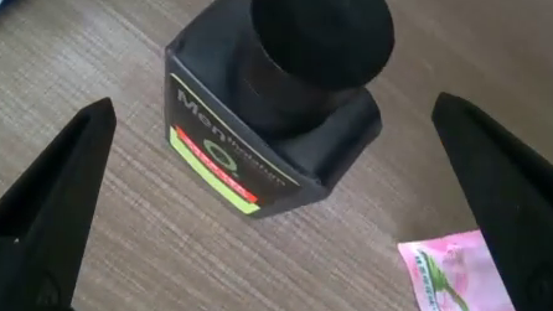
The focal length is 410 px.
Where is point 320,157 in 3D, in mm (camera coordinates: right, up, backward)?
(11, -1, -109)

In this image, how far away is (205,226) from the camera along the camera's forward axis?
19.8 cm

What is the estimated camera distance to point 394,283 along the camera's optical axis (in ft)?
0.712

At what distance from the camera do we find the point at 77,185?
0.088 m

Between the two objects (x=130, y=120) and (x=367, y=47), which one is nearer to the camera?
(x=367, y=47)

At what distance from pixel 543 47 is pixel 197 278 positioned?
0.266m

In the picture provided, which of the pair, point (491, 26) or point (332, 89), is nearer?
point (332, 89)

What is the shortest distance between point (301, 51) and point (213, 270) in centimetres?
14.3

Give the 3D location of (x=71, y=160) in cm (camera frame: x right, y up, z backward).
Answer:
(-4.6, -0.1, -8.7)

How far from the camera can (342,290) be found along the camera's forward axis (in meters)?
0.209

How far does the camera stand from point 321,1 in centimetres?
8.0

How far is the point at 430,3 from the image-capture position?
26.4cm

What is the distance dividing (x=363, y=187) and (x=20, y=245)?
181 millimetres

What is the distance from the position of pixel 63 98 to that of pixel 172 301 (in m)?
0.113

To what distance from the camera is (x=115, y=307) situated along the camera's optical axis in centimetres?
18.0

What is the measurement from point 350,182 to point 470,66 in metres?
0.115

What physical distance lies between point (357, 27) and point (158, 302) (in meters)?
0.157

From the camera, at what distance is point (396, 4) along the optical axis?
25.7 centimetres

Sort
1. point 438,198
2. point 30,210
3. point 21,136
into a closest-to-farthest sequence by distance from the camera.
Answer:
1. point 30,210
2. point 21,136
3. point 438,198

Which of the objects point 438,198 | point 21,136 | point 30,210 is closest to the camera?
point 30,210

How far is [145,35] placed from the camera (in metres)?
0.210

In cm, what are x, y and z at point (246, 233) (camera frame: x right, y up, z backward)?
(-1.5, -3.9, -20.2)

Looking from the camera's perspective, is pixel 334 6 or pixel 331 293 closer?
pixel 334 6
